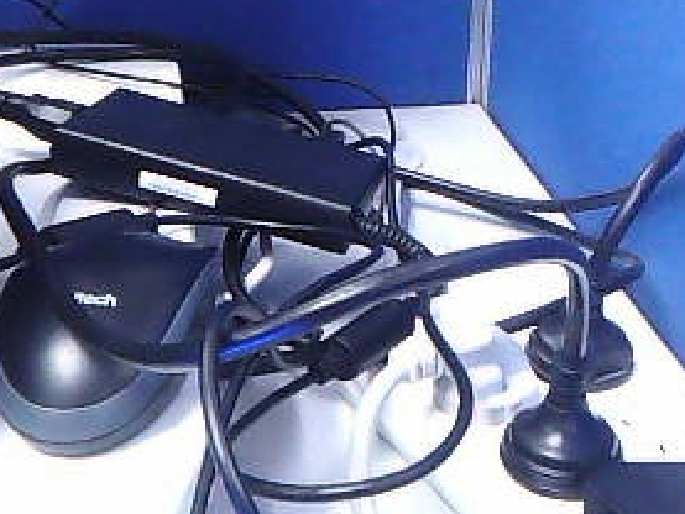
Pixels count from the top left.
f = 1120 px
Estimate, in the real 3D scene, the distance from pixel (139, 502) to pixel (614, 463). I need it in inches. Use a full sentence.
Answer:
The distance from pixel (139, 502) to pixel (614, 463) is 5.5 inches.
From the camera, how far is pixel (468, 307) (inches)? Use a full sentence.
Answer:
The depth of pixel (468, 307) is 19.7 inches.
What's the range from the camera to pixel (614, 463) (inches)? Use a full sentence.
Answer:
From where the picture was taken, pixel (614, 463) is about 13.4 inches away.
